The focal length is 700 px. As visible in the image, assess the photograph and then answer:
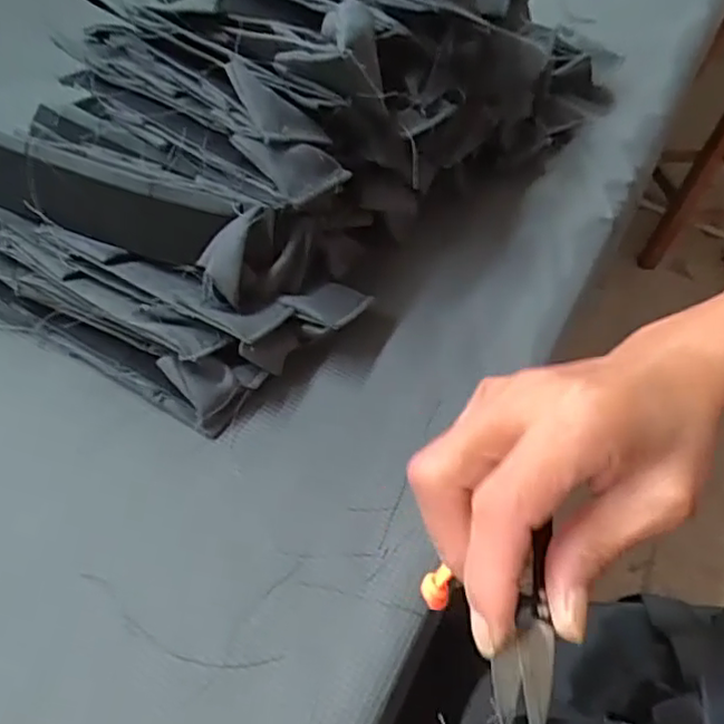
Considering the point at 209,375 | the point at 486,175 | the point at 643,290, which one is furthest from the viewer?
the point at 643,290

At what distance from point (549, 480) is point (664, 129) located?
505 mm

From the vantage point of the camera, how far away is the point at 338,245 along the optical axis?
0.43 m

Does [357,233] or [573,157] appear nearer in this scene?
[357,233]

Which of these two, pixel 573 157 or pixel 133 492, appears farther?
pixel 573 157

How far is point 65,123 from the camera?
1.408ft

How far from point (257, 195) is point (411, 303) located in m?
0.13

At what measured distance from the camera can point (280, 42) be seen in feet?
1.22

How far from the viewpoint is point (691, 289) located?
169.4cm

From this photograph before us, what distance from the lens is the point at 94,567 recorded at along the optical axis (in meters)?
0.32

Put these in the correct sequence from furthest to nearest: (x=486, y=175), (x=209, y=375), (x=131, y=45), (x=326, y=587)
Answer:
(x=486, y=175) → (x=131, y=45) → (x=209, y=375) → (x=326, y=587)

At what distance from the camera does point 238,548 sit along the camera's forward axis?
33.5 centimetres

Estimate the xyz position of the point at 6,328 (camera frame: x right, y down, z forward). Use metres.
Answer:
(-0.211, -0.020, 0.403)

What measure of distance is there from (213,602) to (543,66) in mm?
389

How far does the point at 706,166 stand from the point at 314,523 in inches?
57.94

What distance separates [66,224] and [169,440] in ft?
0.48

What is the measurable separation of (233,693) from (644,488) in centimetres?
19.3

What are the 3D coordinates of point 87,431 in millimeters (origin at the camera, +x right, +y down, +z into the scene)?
(-148, 37, 369)

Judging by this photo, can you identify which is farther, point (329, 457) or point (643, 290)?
point (643, 290)

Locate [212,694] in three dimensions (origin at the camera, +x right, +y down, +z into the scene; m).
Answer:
(-0.064, 0.141, 0.294)

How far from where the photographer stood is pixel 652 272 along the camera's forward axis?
1652mm

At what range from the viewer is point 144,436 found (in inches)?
14.51

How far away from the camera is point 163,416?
1.237 ft
